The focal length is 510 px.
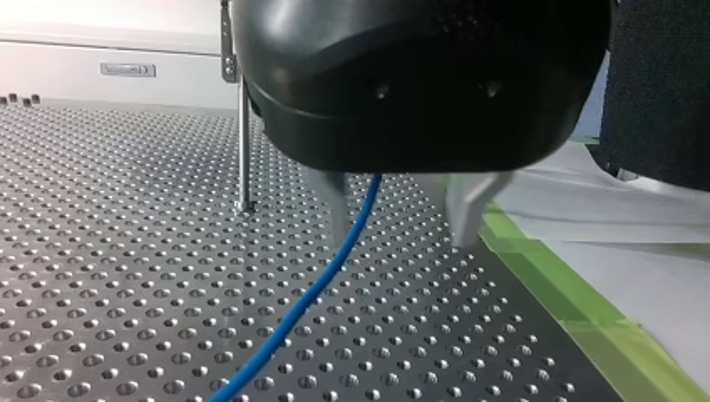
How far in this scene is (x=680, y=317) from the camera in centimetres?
33.1

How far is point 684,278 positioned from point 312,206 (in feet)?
0.98

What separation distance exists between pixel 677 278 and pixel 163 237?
1.256 ft

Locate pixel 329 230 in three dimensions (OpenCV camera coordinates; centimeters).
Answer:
(-2.6, 1.1, 40.6)

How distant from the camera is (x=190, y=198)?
44.2 centimetres

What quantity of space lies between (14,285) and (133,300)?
0.233 feet

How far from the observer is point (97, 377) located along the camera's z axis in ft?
0.76

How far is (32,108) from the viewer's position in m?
0.68

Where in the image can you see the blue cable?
(310, 293)

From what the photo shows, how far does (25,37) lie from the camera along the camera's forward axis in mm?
1107

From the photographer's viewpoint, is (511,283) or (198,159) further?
(198,159)

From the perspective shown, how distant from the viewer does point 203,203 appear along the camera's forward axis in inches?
17.08

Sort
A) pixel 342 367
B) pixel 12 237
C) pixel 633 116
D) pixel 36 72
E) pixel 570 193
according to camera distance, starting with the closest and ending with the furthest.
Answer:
pixel 342 367 → pixel 12 237 → pixel 570 193 → pixel 633 116 → pixel 36 72

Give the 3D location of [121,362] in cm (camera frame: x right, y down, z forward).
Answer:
(-11.4, 6.9, 24.3)

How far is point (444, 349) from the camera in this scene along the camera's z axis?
0.908ft

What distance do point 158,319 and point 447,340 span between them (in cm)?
15.9

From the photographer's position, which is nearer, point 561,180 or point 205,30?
point 561,180

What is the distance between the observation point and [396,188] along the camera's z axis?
519 mm
